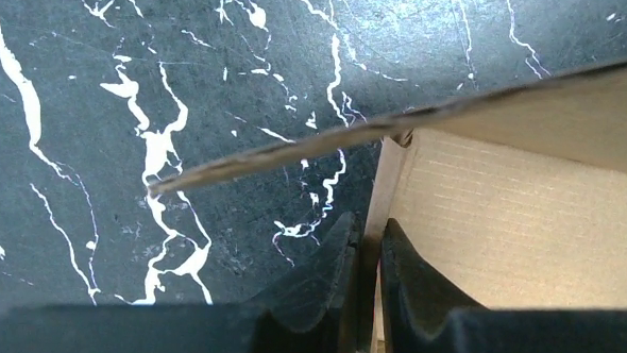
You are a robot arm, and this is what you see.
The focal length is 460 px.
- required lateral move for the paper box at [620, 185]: Right.
